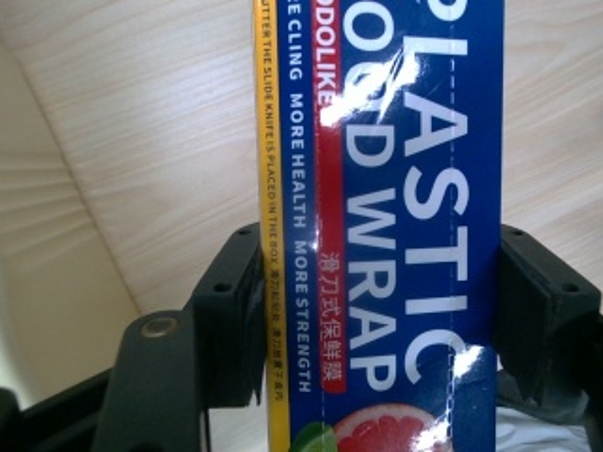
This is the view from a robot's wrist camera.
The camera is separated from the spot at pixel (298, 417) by 0.088 m.
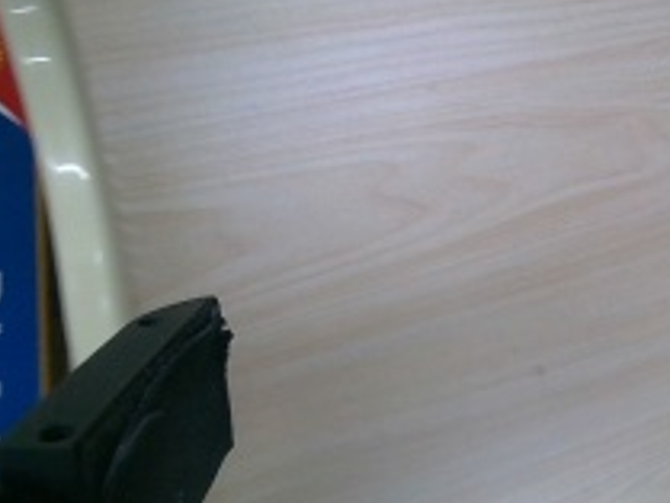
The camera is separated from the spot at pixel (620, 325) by 0.322 m.
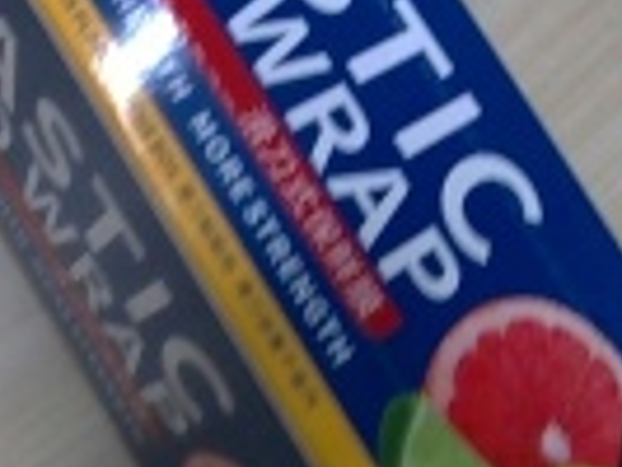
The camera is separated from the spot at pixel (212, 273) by 0.111 m.
